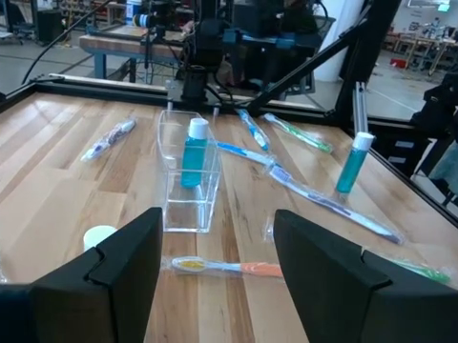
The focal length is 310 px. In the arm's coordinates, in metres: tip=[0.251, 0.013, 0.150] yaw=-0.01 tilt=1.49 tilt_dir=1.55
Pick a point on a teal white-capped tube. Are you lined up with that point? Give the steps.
Teal white-capped tube: pixel (194, 153)
Spot straight below the gripper: below the picture
Gap right in the picture ~ -0.001 m
Gap up in the picture ~ 0.276 m
Picture right, in the arm's axes = (cos(yaw), sin(yaw)) = (cos(-0.01), sin(-0.01)) = (1.000, -0.010)
Picture up, in the arm's axes = (-sin(yaw), cos(yaw)) = (0.010, 1.000)
Move = gap right * picture right + gap up * picture up = -0.001 * (1.000, -0.010) + 0.276 * (0.010, 1.000) = (0.002, 0.276) m
Target = tip + move = (0.251, 0.013) + (0.002, 0.276) = (0.253, 0.289) m
Distance to move = sqrt(0.002**2 + 0.276**2) = 0.276 m
Lined up (within 0.02 m)? 0.276 >= 0.02, so no
